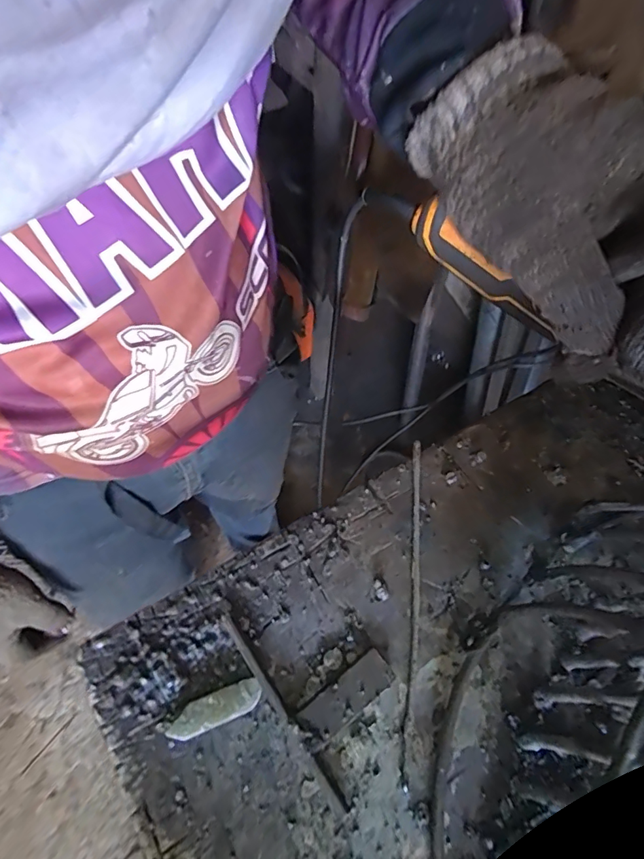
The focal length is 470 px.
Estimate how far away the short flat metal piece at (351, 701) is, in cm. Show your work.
Edges: (305, 730), (384, 660)
True size across the view: about 4.5 cm
Apparent size = sqrt((384 - 305)^2 + (730 - 660)^2) = 106 px
Distance = focal length * true size / apparent size = 470 * 4.5 / 106 = 20.0 cm
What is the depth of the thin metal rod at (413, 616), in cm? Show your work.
Edges: (420, 442), (404, 788)
True size across the view: about 16.6 cm
Apparent size = sqrt((420 - 404)^2 + (788 - 442)^2) = 346 px
Distance = focal length * true size / apparent size = 470 * 16.6 / 346 = 22.5 cm
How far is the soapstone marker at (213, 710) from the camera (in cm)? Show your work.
Edges: (164, 733), (262, 689)
True size across the view: about 4.4 cm
Apparent size = sqrt((262 - 164)^2 + (733 - 689)^2) = 107 px
Distance = focal length * true size / apparent size = 470 * 4.4 / 107 = 19.3 cm
